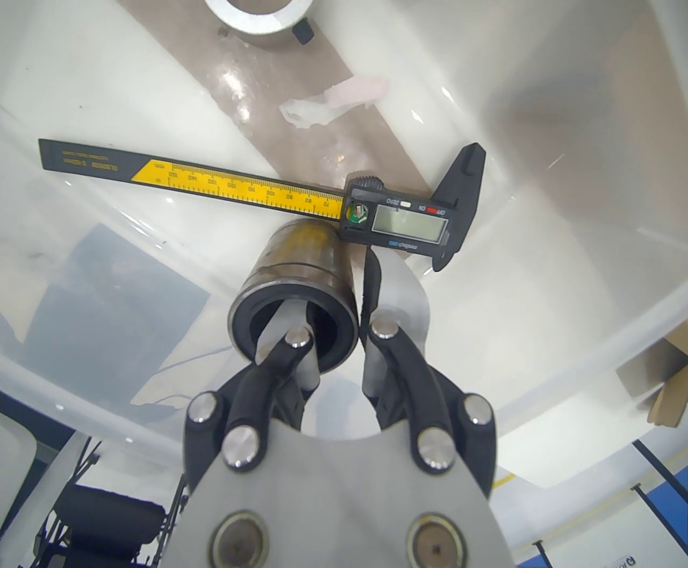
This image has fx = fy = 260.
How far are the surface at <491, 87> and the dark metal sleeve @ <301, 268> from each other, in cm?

roughly 13.1 cm

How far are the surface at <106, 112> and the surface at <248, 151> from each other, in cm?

roughly 7.2 cm

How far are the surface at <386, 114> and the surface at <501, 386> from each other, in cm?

roughly 25.2 cm

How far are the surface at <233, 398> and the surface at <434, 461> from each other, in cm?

roughly 5.6 cm

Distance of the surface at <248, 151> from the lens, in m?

roughly 0.132 m

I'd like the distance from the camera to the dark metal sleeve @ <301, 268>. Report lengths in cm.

roughly 9.7 cm

